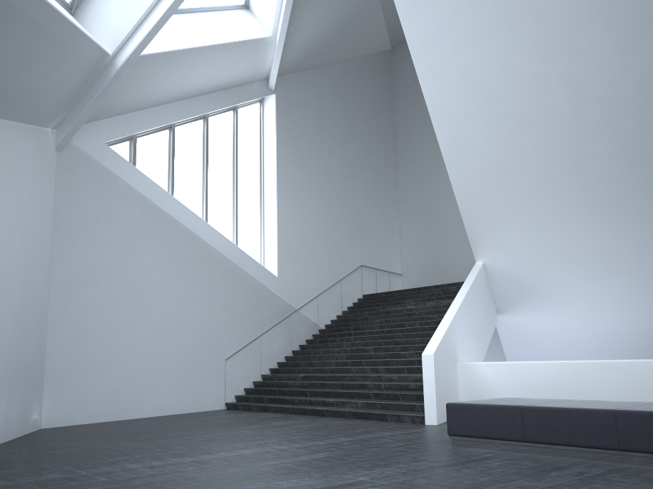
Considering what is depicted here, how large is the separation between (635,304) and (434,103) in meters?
6.53

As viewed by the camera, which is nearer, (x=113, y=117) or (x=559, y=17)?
(x=559, y=17)

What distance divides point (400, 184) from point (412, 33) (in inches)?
568

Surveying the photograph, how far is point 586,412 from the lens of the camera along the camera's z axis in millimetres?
7253

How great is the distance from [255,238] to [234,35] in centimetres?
613

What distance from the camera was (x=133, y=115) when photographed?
14934mm

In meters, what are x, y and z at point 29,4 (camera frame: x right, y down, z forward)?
(-3.64, -2.94, 7.70)

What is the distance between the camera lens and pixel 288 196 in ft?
65.6

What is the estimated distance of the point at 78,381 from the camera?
12814 mm

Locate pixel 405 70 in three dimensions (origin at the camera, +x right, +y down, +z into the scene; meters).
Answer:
(3.38, -7.52, 27.38)

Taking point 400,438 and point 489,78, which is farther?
point 489,78

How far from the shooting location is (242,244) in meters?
18.7

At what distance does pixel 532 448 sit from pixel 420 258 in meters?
18.0

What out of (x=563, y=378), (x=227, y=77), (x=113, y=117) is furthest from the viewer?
(x=227, y=77)

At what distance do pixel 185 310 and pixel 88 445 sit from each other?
6.38m

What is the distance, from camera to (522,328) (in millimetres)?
18421

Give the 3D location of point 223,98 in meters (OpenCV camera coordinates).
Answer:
(-2.92, -4.14, 17.82)

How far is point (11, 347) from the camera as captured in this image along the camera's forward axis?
10244 millimetres

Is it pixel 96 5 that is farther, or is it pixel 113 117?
pixel 113 117

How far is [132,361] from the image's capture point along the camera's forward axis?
14037mm

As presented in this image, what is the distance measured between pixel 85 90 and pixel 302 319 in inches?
395

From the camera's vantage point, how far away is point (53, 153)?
502 inches

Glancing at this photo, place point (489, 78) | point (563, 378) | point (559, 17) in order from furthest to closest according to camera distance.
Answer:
point (489, 78), point (563, 378), point (559, 17)
